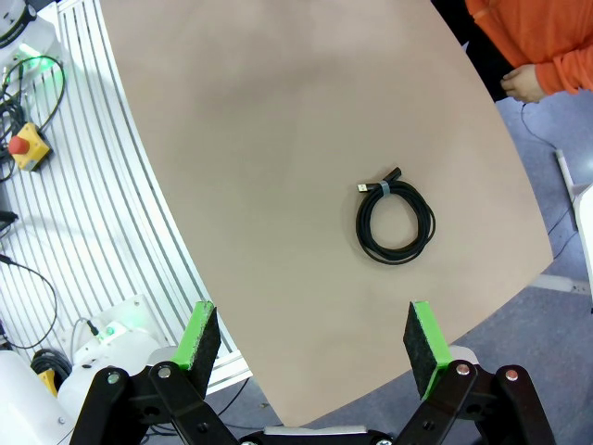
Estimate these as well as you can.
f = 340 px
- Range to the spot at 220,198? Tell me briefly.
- That's 47.8 centimetres.
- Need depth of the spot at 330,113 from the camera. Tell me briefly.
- It's roughly 49.9 centimetres from the lens.
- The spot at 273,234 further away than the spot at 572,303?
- no
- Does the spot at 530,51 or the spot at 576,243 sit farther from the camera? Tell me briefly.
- It would be the spot at 576,243.
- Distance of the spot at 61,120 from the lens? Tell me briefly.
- Its depth is about 59.4 centimetres.
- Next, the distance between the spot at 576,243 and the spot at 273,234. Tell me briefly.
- The distance is about 197.4 centimetres.
